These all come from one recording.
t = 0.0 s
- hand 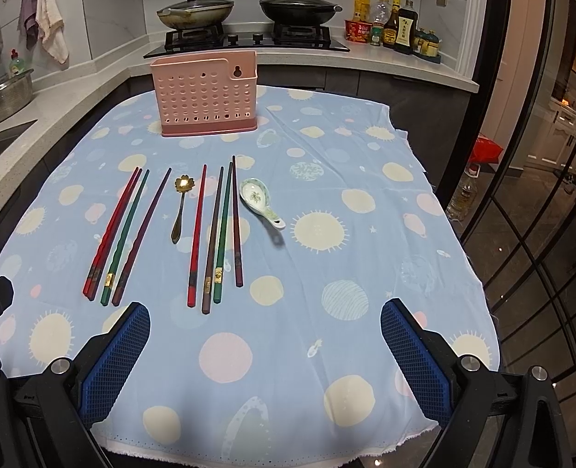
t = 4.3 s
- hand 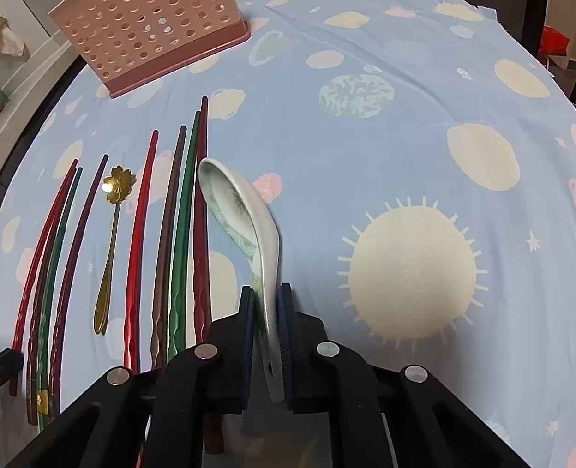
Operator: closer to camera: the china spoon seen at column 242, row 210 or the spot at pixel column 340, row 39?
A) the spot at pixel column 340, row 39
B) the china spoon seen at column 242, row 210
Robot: B)
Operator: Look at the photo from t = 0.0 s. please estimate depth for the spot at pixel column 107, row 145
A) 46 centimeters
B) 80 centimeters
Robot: A)
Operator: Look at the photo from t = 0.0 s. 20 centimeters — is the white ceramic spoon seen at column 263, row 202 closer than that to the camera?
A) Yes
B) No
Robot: B)
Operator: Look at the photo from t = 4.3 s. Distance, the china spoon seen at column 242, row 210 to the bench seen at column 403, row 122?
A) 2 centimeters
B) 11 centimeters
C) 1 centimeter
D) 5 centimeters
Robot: B)
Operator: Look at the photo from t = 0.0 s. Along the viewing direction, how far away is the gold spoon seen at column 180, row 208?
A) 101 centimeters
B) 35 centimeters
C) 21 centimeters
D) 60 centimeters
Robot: B)
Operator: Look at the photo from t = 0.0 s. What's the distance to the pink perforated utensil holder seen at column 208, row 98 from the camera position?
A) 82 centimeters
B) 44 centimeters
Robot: B)
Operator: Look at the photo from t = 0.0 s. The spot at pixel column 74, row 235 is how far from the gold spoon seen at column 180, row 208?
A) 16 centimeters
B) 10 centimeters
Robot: A)
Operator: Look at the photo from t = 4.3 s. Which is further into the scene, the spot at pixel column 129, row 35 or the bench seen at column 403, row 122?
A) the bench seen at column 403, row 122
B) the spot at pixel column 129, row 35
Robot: B)
